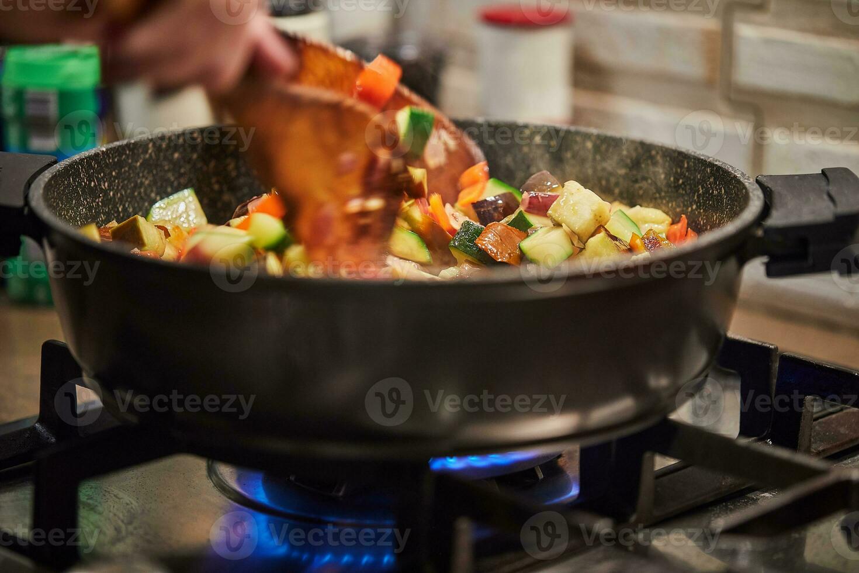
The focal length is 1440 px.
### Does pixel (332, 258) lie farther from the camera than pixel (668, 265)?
Yes.

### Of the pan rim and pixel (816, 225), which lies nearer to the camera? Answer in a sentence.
The pan rim is closer.

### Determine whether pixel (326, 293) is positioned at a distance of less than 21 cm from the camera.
No.

